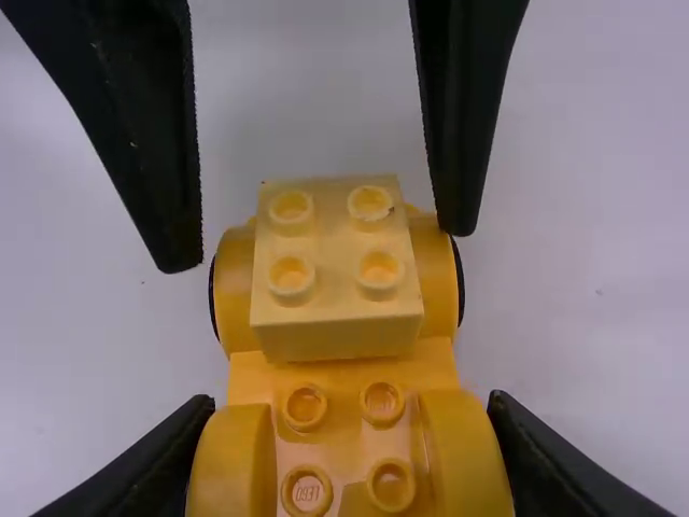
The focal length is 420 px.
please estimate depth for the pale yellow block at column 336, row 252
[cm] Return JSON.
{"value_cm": 8.5}
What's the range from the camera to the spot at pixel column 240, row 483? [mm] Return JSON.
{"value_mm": 72}
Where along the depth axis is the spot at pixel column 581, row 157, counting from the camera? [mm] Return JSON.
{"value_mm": 148}
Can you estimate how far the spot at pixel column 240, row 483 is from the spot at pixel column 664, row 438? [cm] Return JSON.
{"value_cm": 9.7}
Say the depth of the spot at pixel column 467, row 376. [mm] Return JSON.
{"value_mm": 111}
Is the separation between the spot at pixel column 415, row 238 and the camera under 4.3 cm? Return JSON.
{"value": false}
